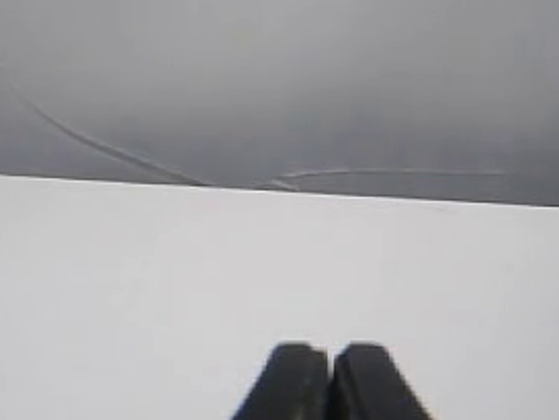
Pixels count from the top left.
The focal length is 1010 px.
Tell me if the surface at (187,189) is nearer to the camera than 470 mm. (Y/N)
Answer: N
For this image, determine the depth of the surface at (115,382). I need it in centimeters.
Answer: It's 49.7 cm away.
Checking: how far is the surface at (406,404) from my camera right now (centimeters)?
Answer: I'd say 10.0 cm.
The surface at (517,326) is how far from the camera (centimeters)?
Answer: I'd say 56.3 cm.
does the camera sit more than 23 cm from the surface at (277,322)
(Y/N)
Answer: Y
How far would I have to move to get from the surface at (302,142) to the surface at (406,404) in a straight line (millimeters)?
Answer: My estimate is 711 mm.
